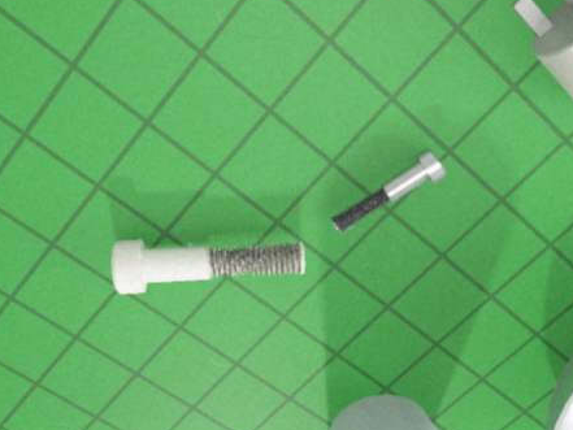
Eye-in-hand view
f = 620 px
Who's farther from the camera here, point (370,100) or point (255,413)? Point (255,413).
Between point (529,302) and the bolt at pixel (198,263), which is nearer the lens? The bolt at pixel (198,263).
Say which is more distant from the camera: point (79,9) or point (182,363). Point (182,363).
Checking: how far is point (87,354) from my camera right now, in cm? 31.9 centimeters.
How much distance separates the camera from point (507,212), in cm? 31.2 centimeters.
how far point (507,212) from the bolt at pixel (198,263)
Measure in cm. 15.2 centimeters.
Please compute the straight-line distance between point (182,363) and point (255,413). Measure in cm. 5.4 centimeters.
